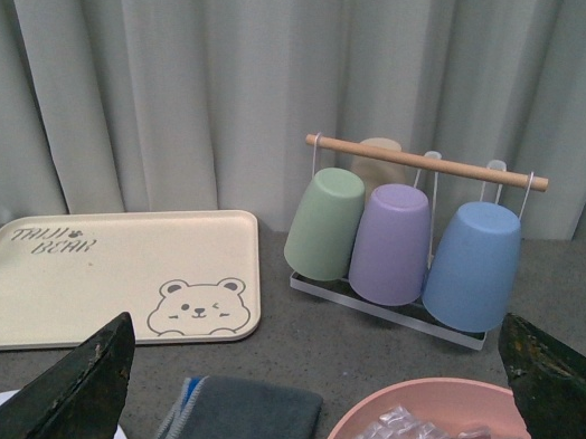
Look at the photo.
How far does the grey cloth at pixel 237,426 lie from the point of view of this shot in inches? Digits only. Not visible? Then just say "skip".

14.4

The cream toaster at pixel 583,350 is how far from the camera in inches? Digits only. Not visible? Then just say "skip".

skip

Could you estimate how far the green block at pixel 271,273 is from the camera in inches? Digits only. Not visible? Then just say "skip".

skip

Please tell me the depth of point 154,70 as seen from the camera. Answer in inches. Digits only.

21.8

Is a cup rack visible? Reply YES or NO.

YES.

